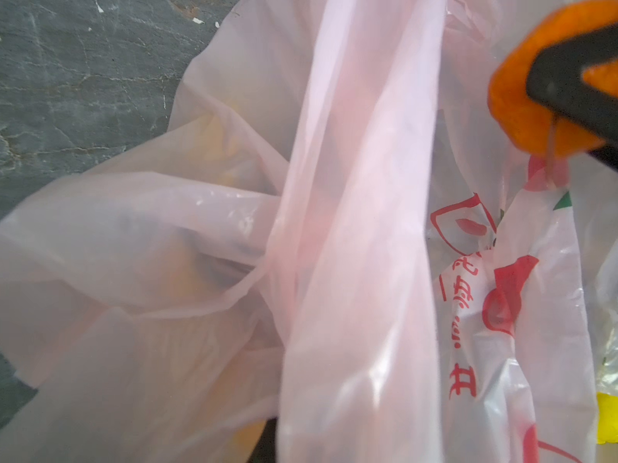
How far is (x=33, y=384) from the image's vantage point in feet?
0.369

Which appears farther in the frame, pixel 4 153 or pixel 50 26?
pixel 50 26

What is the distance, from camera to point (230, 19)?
19.2 centimetres

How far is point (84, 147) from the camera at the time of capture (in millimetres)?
135

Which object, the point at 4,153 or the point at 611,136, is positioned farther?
the point at 4,153

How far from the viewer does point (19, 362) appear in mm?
112

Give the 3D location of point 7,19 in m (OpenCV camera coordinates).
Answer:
(-0.160, -0.105, 0.131)

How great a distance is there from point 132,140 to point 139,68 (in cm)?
4.8

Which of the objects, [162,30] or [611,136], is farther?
[162,30]

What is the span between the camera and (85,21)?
0.149 meters

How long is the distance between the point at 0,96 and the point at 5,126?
0.016m

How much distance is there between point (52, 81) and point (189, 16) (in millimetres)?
101

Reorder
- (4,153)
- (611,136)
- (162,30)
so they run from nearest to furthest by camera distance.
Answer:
(611,136) → (4,153) → (162,30)

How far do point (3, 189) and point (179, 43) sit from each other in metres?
0.129

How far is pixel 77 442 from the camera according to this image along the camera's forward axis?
115mm

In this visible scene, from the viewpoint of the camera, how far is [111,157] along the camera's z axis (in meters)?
0.140

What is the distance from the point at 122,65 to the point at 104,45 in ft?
0.047

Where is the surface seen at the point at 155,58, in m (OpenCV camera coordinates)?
(-0.101, -0.106, 0.164)

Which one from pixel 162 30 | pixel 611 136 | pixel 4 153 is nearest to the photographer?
pixel 611 136

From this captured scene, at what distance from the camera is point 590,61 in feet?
0.248

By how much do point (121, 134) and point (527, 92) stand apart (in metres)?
0.189

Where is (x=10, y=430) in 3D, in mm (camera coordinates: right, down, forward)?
(-121, 75, 106)

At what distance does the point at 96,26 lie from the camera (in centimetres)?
15.1
